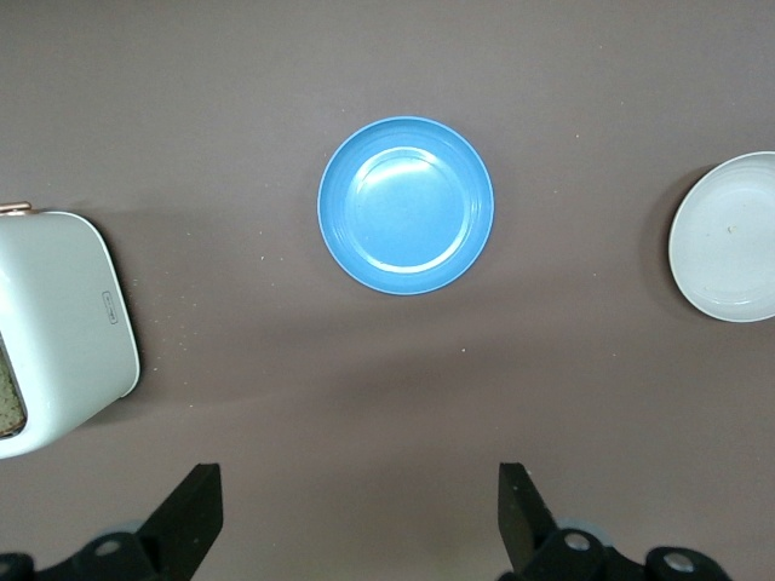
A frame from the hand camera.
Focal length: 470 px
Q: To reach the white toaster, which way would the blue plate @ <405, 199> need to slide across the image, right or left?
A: left
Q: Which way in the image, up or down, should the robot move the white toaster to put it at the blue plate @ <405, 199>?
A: up
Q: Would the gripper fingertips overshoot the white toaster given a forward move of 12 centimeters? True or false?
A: false
